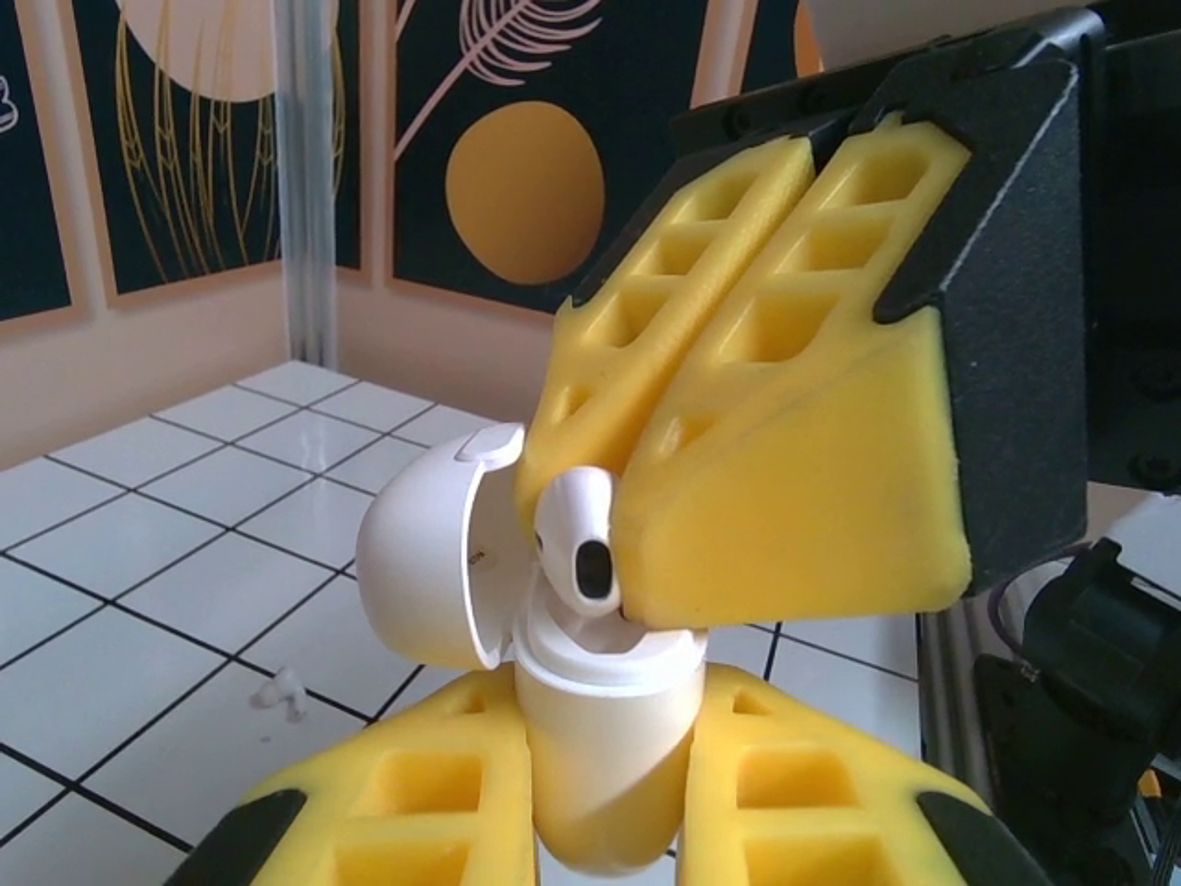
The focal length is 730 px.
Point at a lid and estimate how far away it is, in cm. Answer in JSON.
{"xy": [445, 554], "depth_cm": 6.9}
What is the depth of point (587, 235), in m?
0.736
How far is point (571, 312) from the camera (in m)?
0.103
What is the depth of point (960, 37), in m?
0.110
